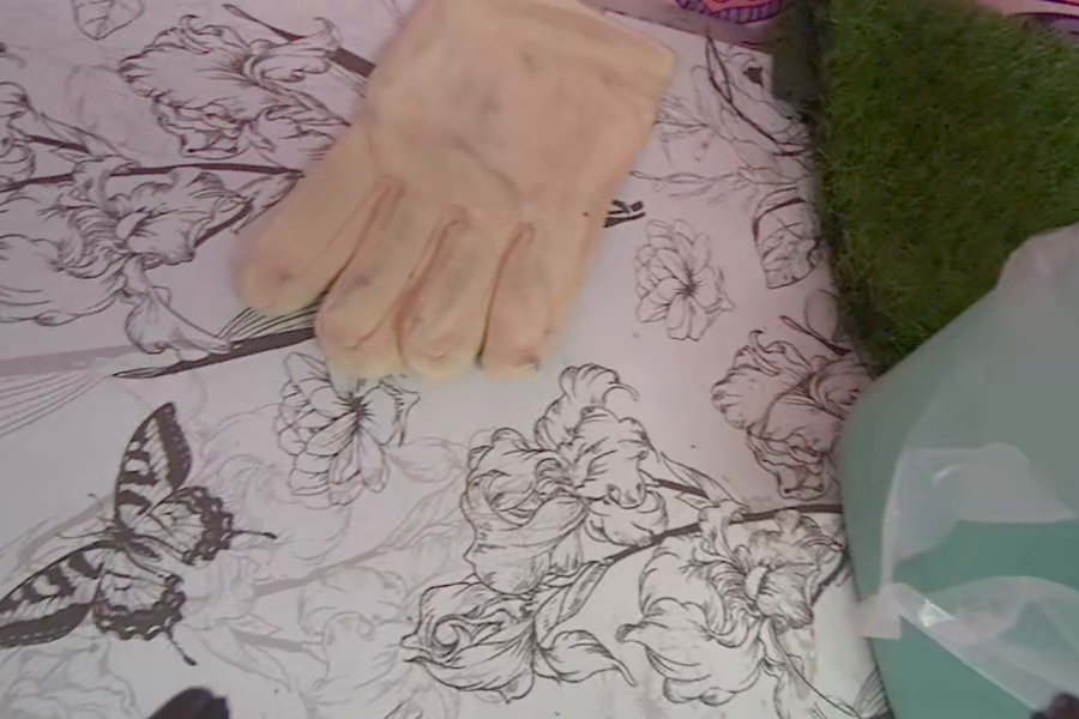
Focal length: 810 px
Which way does the beige glove slide in the picture if it's pulled toward the green grass tuft, right or left?
(A) left
(B) right
(B) right
If the photo were rotated 90 degrees counterclockwise, would the green grass tuft appear below or above the beige glove?
(A) below
(B) above
(B) above
